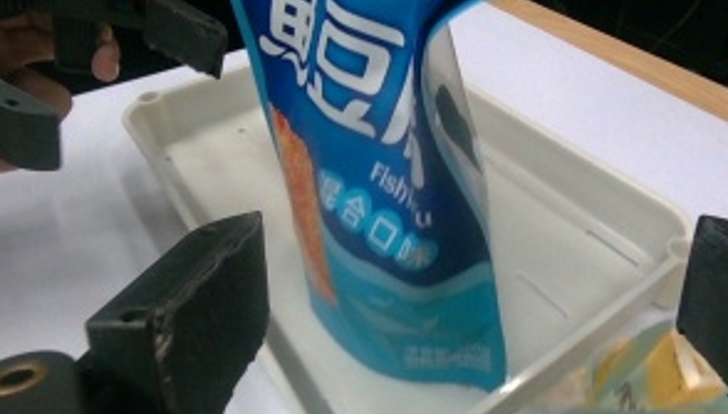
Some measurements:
Q: Given point (216,43) and point (605,365), return the one closer to the camera.
1. point (216,43)
2. point (605,365)
A: 2. point (605,365)
Q: For the log: distance between point (308,259) and point (338,3)?
1. 0.5 inches
2. 2.2 inches
3. 4.6 inches
4. 1.0 inches
A: 3. 4.6 inches
Q: Hey, which is nearer the camera, point (308,259) or point (338,3)?
1. point (338,3)
2. point (308,259)
A: 1. point (338,3)
Q: What depth would a depth sensor at the camera report for point (437,184)?
1. 17.3 inches
2. 10.3 inches
3. 3.7 inches
4. 6.2 inches
A: 4. 6.2 inches
Q: I want the one farther from the camera, point (407,18) or point (38,174).
1. point (407,18)
2. point (38,174)
A: 2. point (38,174)
Q: how far apart point (407,18) and point (216,43)
1. 4.5 inches
2. 7.2 inches
A: 1. 4.5 inches
